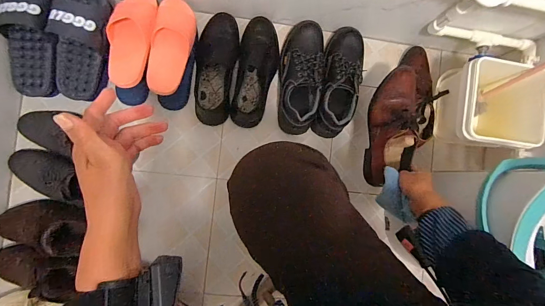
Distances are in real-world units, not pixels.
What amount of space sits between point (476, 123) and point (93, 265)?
3.117 feet

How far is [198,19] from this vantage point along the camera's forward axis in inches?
32.92

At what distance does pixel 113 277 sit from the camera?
31.1 cm

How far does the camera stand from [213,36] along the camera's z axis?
804mm

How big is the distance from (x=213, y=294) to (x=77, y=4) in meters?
0.76

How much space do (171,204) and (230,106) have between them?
0.972ft

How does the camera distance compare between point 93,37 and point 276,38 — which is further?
point 276,38

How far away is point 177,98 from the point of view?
2.606 ft

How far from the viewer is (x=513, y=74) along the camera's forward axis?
2.563ft

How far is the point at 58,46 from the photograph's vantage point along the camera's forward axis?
0.69 meters

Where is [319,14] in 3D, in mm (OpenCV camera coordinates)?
(121, -356, 802)

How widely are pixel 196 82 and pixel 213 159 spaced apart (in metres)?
0.20

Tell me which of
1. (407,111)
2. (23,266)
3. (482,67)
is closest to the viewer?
(407,111)

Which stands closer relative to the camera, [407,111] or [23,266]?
[407,111]

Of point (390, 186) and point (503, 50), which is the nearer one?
point (390, 186)

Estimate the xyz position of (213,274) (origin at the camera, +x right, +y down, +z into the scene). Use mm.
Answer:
(-156, 319, 818)

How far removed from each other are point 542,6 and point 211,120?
2.412ft

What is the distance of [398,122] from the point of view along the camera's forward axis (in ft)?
2.14

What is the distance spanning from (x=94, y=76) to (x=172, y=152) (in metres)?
0.25

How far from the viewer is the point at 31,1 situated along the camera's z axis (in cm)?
64.2

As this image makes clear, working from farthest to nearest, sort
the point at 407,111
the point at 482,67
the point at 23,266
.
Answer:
1. the point at 482,67
2. the point at 23,266
3. the point at 407,111

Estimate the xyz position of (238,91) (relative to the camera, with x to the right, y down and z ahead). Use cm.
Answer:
(-8.7, -15.7, 79.7)

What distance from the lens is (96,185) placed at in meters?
0.30
